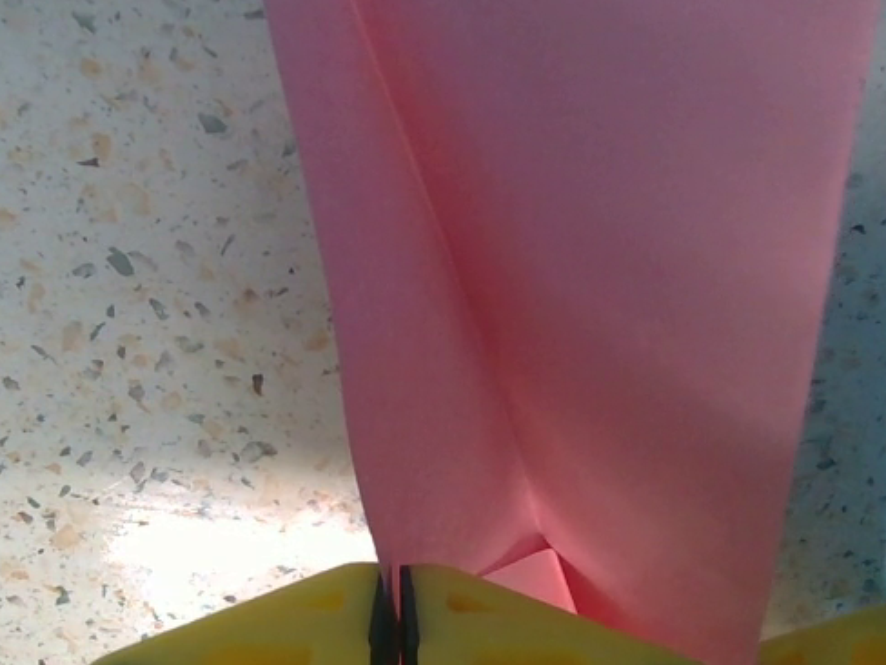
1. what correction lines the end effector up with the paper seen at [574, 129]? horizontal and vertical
right 1.1 inches, up 2.0 inches
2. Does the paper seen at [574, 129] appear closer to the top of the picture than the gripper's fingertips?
yes
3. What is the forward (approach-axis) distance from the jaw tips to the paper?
~1.8 inches
